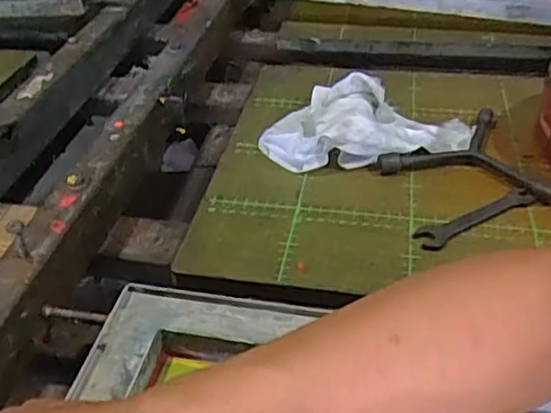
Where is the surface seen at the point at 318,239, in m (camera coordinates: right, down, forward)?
(0.037, 0.028, 0.531)

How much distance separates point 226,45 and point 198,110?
0.449 ft

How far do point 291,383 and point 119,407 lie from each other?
9.0 centimetres

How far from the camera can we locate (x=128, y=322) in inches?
16.80

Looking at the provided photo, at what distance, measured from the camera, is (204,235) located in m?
0.533

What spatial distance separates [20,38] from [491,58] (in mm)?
712

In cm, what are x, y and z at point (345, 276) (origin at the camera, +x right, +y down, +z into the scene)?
(5.6, 5.6, 49.7)

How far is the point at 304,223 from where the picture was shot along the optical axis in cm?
55.1

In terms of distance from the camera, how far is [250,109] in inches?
28.50

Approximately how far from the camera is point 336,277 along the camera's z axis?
0.496m

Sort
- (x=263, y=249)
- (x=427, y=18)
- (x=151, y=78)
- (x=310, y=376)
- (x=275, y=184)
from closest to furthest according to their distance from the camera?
(x=310, y=376), (x=263, y=249), (x=275, y=184), (x=151, y=78), (x=427, y=18)

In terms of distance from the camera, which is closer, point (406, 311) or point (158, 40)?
point (406, 311)

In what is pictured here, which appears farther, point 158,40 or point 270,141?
point 158,40

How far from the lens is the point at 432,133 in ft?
2.007

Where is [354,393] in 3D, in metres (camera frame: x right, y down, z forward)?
(0.042, 0.099, 0.327)

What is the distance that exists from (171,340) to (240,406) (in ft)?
0.420

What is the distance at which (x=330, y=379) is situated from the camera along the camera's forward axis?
32.7 centimetres

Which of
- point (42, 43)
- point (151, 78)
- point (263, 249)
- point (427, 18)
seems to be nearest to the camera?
point (263, 249)

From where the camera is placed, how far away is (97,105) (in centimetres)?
79.8

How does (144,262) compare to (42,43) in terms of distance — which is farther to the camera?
(42,43)

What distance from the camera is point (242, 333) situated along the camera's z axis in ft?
1.377

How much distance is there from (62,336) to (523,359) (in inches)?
14.17

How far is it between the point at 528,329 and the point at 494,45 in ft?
1.989
